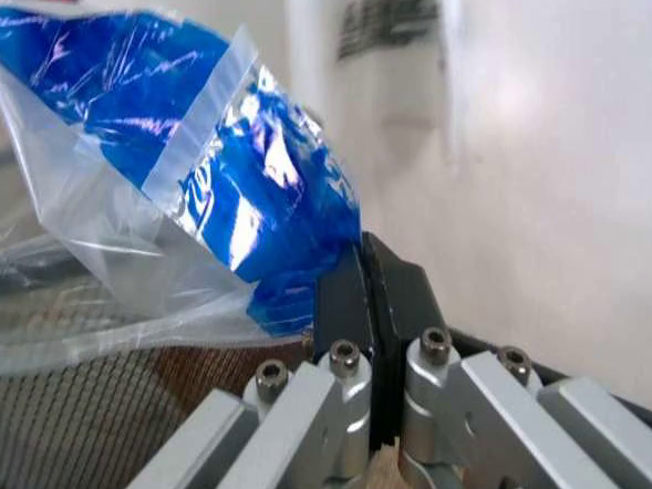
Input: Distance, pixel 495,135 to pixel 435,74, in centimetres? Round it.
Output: approx 7 cm
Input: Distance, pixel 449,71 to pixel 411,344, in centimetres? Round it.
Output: approx 27 cm
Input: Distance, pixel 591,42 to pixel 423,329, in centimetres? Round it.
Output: approx 26 cm
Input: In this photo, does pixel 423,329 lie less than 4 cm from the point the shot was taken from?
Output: no
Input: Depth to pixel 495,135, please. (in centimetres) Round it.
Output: The depth is 31 cm.
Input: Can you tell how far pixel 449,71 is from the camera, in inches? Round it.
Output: Roughly 12 in from the viewpoint.
